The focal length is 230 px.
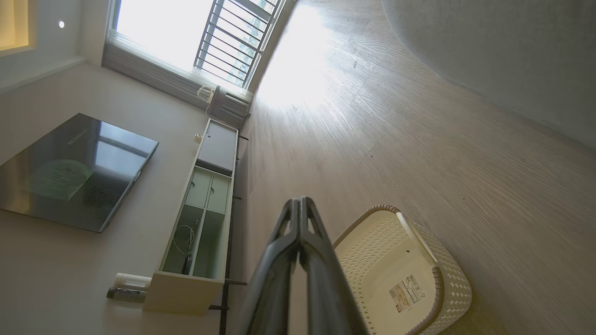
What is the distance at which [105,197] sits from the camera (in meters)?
1.658

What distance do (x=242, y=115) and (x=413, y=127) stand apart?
3045 mm

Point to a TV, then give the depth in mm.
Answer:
(70,172), 1664 mm

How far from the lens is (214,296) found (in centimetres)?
129.4

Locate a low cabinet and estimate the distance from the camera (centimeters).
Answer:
(200, 218), 163.7 centimeters

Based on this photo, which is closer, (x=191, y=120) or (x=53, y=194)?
(x=53, y=194)

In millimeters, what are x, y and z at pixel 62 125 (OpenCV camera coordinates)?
(-2080, -362, 1957)

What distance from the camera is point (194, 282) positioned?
1190 millimetres

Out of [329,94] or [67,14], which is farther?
[67,14]

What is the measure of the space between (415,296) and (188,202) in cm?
149.9

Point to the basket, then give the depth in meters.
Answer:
(395, 270), 0.541 meters

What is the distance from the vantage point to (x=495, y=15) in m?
0.186

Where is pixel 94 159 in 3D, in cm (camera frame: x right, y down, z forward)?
(-167.8, -5.7, 185.9)

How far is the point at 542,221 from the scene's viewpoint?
1.162 ft

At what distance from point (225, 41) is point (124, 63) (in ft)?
4.669

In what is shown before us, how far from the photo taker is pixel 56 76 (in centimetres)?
255.0

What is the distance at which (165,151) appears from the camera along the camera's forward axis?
2425 millimetres

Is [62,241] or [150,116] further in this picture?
[150,116]

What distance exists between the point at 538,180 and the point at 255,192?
166.5 centimetres

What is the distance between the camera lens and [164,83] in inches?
128.75

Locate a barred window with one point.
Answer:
[233,37]
